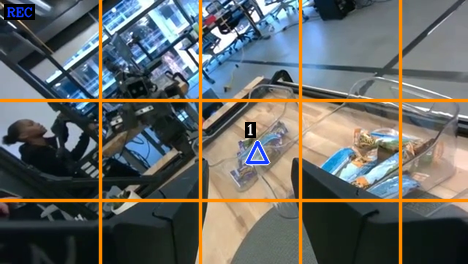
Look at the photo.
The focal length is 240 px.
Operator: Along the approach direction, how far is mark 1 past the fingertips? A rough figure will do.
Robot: 41 centimetres
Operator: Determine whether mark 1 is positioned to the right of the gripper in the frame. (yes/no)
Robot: yes
